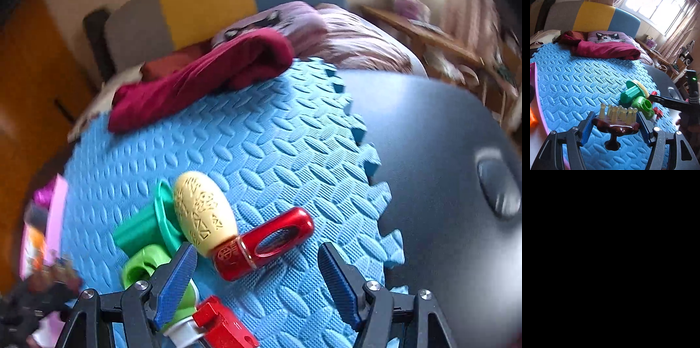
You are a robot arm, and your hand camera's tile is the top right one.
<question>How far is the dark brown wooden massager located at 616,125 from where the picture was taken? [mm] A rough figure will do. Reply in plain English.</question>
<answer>Roughly 77 millimeters from the viewpoint.</answer>
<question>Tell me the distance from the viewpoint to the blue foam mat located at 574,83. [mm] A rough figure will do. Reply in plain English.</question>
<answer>186 millimeters from the camera.</answer>
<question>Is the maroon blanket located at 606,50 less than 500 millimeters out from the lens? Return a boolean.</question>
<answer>true</answer>
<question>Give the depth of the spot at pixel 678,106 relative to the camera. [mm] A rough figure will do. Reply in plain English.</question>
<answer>I'd say 130 millimeters.</answer>
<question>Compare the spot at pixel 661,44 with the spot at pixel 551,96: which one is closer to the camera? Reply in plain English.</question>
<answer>Looks like the spot at pixel 551,96.</answer>
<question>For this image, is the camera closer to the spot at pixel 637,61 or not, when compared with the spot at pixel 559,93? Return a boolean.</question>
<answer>false</answer>
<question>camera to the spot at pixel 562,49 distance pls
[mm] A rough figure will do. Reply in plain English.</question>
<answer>Its depth is about 261 millimeters.</answer>
